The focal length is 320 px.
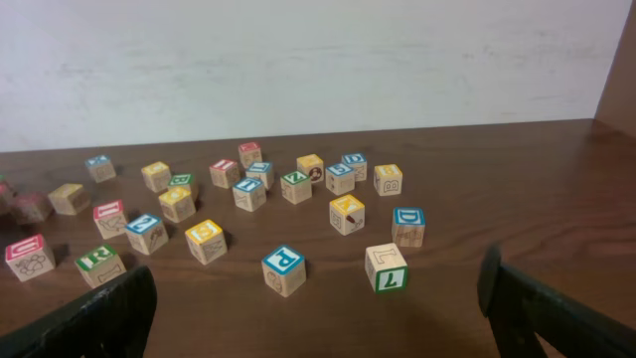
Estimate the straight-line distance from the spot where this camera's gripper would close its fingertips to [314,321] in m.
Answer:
0.204

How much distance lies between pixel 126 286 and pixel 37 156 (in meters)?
0.703

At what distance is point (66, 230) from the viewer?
401 millimetres

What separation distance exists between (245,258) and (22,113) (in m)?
0.557

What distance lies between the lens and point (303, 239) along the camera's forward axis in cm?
36.9

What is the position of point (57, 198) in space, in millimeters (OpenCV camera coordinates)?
(-336, 27, 416)

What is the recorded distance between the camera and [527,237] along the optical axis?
355 mm

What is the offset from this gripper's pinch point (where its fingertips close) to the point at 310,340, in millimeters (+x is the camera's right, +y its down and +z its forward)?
(-3, 99, 169)

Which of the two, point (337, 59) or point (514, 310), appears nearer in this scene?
point (514, 310)

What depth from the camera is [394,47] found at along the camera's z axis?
0.557 meters

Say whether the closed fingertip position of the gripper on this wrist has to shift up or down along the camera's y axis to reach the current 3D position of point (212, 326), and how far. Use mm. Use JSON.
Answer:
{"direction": "down", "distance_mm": 94}

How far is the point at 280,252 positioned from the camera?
1.012ft

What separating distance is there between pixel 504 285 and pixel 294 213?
0.337 metres

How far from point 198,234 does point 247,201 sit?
0.089m

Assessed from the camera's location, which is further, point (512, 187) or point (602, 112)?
point (602, 112)

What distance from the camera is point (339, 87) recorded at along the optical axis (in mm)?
587

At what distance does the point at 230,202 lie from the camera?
0.439 metres

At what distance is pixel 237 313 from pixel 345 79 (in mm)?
436

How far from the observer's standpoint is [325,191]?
450mm

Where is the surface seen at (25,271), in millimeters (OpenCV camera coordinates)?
(-297, 97, 328)

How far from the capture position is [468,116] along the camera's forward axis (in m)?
0.627

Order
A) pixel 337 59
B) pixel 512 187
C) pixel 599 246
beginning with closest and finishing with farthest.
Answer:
pixel 599 246 < pixel 512 187 < pixel 337 59

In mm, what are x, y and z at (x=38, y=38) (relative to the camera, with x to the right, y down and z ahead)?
(-455, -229, 526)

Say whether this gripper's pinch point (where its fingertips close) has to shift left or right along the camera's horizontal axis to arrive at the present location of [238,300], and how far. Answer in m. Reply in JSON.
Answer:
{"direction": "left", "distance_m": 0.071}

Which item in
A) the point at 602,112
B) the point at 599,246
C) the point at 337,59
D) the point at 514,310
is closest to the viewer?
the point at 514,310

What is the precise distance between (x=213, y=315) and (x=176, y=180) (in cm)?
21.3

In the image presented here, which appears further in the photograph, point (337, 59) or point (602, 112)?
point (602, 112)
